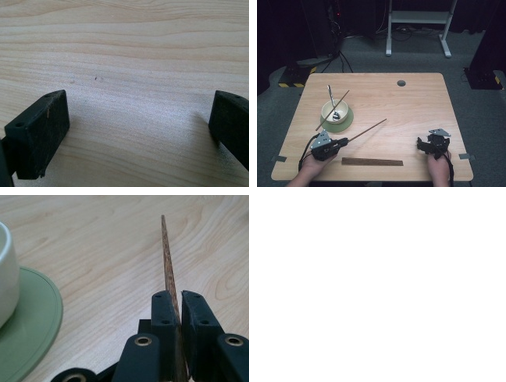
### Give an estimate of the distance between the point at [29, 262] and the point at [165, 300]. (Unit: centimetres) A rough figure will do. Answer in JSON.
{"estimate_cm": 21}

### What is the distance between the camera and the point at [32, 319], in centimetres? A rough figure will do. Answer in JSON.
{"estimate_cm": 19}

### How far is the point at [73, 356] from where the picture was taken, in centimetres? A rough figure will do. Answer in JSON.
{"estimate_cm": 17}

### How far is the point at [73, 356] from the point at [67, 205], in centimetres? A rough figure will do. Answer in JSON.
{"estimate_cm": 28}

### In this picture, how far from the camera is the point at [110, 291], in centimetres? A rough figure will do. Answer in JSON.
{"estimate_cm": 22}

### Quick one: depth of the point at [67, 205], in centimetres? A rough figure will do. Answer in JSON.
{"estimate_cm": 36}

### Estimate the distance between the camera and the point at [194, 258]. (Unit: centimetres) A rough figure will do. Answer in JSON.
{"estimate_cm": 25}

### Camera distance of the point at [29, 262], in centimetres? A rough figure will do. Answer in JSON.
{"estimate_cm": 26}

